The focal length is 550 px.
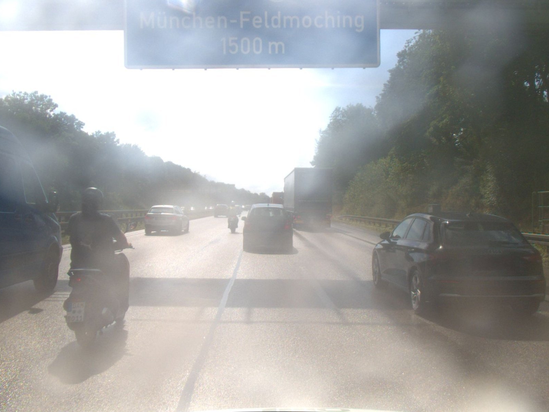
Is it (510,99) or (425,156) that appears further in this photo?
(425,156)

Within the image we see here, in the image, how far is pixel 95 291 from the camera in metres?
5.81

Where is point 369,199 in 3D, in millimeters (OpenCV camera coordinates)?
(9750, -622, 57068)

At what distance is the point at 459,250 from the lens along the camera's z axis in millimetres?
7277

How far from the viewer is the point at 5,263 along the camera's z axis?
7899mm

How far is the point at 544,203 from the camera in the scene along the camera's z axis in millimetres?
24687

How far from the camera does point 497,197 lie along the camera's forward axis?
88.1 feet

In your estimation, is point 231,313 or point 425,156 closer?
point 231,313

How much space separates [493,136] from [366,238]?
1855 centimetres

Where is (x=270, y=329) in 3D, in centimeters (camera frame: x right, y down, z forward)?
(-13, 370, 1742)

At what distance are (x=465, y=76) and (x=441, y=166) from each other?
58.6 ft

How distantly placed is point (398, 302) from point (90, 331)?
17.2 feet

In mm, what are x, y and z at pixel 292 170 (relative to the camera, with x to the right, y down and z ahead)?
(1194, -2233, 36689)

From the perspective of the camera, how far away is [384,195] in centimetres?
5105

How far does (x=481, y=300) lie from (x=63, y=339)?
504 centimetres

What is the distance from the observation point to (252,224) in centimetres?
1869

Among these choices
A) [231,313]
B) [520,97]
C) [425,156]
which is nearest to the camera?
[231,313]

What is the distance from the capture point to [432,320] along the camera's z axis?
24.5 ft

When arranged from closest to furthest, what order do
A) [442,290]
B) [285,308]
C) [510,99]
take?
[442,290], [285,308], [510,99]

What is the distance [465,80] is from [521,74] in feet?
8.57

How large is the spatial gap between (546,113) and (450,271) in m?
23.1

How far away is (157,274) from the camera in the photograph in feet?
40.4

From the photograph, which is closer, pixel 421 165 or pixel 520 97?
pixel 520 97
